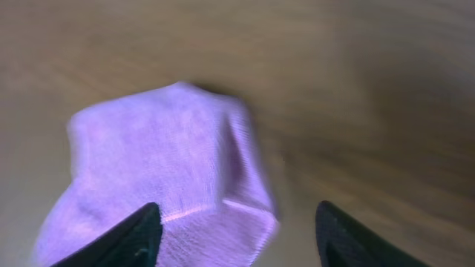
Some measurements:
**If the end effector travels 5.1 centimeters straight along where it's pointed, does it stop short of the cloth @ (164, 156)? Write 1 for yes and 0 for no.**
1

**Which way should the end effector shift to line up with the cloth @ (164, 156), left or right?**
left

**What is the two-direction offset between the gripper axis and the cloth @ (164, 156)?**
left by 6.4 centimeters; down by 3.7 centimeters

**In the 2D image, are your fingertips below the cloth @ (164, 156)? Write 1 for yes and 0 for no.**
1

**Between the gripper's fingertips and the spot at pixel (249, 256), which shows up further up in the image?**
the gripper's fingertips

